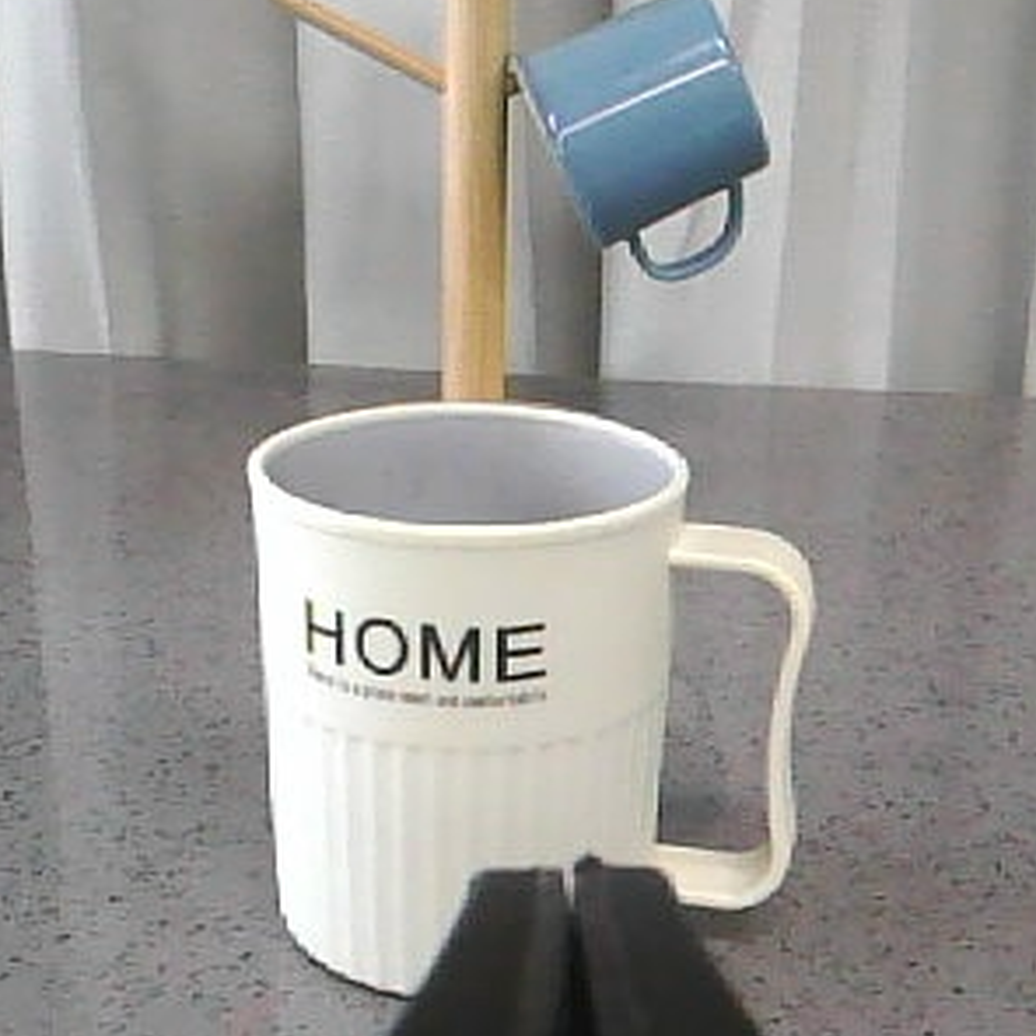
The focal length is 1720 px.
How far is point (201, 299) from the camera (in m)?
0.792
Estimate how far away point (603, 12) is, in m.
0.730
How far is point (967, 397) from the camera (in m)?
0.742
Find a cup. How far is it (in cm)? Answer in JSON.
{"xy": [649, 117], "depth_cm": 56.0}
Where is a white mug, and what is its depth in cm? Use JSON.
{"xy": [460, 561], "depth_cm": 29.1}
